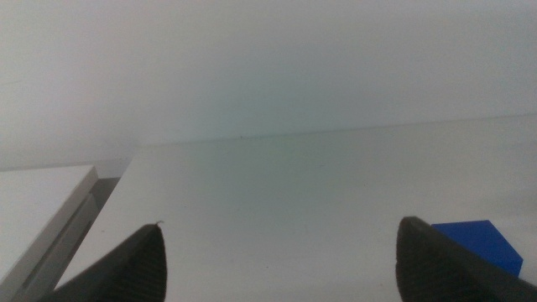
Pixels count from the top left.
Q: From this vantage point, how far off is the blue cube at pixel (480, 242)?
A: 30 cm B: 47 cm
A: A
Q: how far sideways is the blue cube at pixel (480, 242) from the tool tip
A: 16 cm to the left B: 16 cm to the right
A: B
